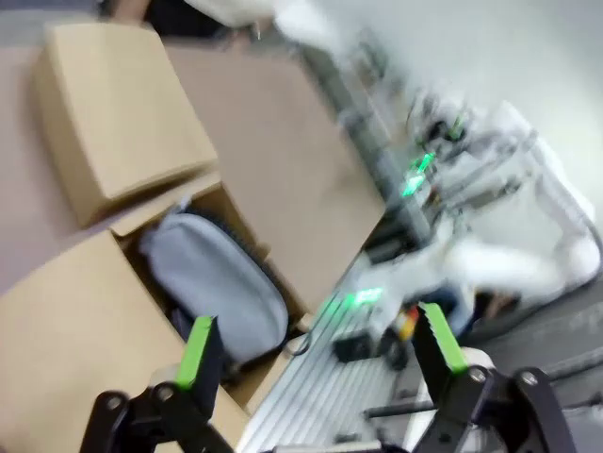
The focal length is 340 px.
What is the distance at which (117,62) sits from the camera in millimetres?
346

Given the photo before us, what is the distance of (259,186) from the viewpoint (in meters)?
0.64

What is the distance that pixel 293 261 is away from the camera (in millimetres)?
640

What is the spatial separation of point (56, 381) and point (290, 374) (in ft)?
1.88

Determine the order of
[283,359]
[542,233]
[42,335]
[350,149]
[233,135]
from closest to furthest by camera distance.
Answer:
[42,335], [283,359], [233,135], [350,149], [542,233]

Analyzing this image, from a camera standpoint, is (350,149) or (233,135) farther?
(350,149)

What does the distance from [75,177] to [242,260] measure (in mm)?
212

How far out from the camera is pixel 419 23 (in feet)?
8.70

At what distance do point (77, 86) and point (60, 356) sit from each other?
10.87 inches

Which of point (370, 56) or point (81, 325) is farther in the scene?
point (370, 56)

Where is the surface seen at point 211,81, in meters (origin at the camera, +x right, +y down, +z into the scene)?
(-0.182, -0.304, 0.633)

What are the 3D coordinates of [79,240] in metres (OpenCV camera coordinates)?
(-0.257, 0.010, 0.339)

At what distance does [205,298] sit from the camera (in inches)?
14.94

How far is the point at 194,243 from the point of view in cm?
35.7

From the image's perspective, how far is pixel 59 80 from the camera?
0.28m

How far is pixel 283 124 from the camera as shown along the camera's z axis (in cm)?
79.9

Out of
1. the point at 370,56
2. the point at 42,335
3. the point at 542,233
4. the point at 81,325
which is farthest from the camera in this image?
the point at 542,233

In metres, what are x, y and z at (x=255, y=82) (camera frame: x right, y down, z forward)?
(-0.110, -0.358, 0.766)

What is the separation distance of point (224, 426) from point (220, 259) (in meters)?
0.18

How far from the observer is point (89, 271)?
0.26m

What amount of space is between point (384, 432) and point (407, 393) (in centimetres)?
18.1

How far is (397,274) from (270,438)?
58.9cm

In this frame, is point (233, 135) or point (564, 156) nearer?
point (233, 135)
